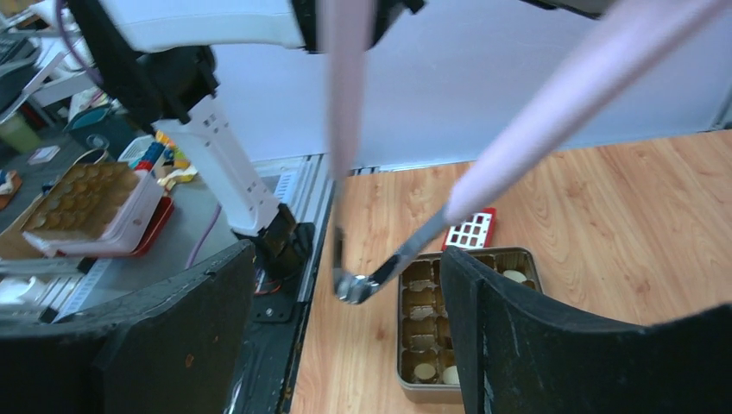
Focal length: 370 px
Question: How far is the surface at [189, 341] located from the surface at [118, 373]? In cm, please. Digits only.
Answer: 2.6

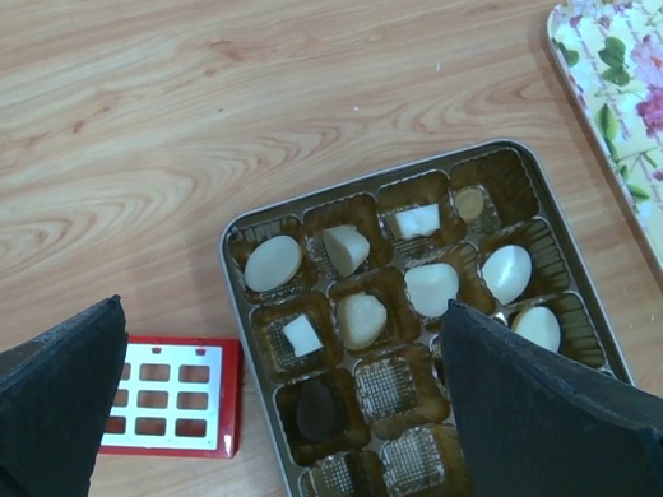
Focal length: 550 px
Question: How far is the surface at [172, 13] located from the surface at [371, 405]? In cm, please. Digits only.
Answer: 29.6

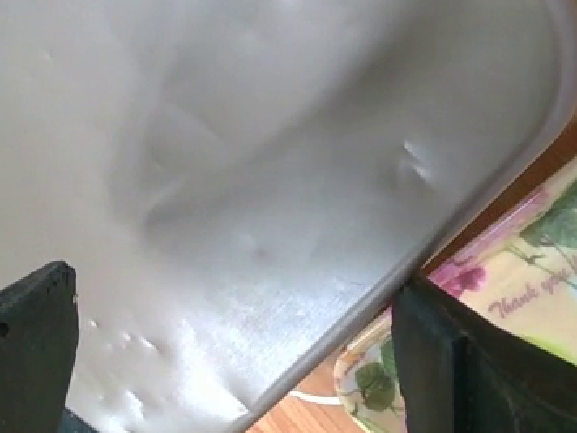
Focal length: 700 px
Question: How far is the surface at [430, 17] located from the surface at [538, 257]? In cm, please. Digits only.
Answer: 10.1

